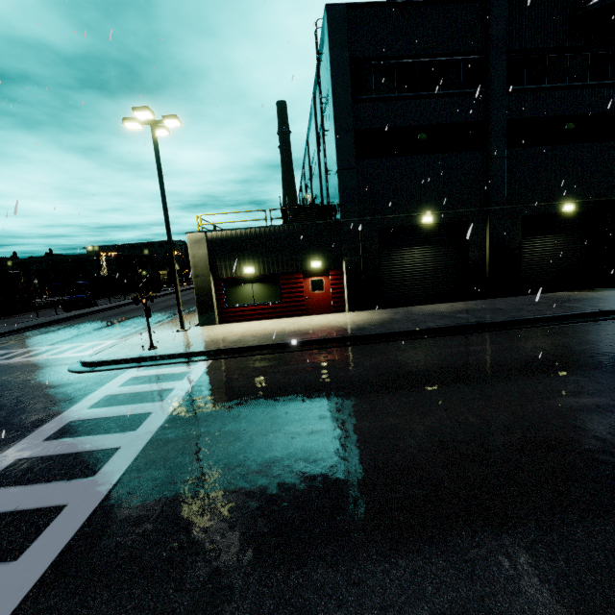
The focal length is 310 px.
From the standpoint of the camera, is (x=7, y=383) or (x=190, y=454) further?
(x=7, y=383)

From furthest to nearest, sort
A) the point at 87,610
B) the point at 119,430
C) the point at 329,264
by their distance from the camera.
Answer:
the point at 329,264 > the point at 119,430 > the point at 87,610

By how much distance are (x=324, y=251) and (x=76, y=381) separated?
1192 cm

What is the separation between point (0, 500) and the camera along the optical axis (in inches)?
182

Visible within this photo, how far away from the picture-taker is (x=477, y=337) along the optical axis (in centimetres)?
1087

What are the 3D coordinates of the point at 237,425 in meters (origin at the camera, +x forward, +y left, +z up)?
(6.24, 1.41, -2.39)

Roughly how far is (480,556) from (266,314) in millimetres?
14354

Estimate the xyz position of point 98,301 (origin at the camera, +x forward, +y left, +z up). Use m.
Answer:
(47.59, 32.35, 0.97)

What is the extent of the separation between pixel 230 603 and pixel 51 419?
271 inches

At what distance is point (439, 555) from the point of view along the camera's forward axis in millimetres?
3199

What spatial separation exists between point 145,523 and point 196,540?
0.84 metres

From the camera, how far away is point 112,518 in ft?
13.4

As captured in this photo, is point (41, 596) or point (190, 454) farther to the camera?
point (190, 454)

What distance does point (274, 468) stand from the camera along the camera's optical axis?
4809 millimetres

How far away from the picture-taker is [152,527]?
3.89m

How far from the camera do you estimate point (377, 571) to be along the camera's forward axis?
3.10 meters

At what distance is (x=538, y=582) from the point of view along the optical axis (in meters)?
2.87

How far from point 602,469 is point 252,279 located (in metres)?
14.7

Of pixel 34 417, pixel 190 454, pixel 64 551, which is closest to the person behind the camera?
pixel 64 551

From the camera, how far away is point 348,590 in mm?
2943

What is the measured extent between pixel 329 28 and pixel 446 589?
65.8 ft

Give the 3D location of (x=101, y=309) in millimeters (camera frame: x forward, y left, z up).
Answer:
(31688, 21241, -248)

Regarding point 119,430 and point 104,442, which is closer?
point 104,442
